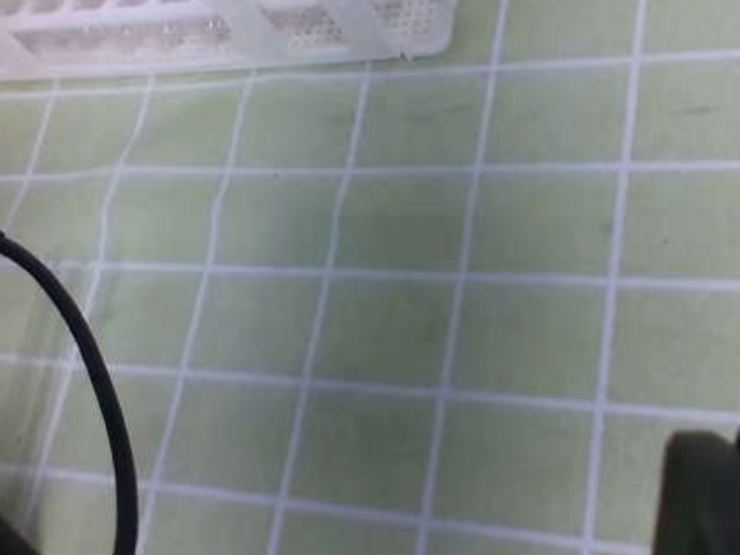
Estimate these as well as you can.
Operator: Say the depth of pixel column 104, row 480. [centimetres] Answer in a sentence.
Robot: In camera coordinates, pixel column 104, row 480 has a depth of 36.3 cm.
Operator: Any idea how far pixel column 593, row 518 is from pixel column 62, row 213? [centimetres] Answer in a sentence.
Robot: The distance separating pixel column 593, row 518 and pixel column 62, row 213 is roughly 23.6 cm.
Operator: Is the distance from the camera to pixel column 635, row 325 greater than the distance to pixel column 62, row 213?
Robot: no
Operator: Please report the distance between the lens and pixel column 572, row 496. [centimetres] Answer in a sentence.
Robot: Seen from the camera, pixel column 572, row 496 lies at a depth of 30.8 cm.
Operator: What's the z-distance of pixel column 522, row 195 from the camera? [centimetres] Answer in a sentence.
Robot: From the look of it, pixel column 522, row 195 is 35.2 cm from the camera.
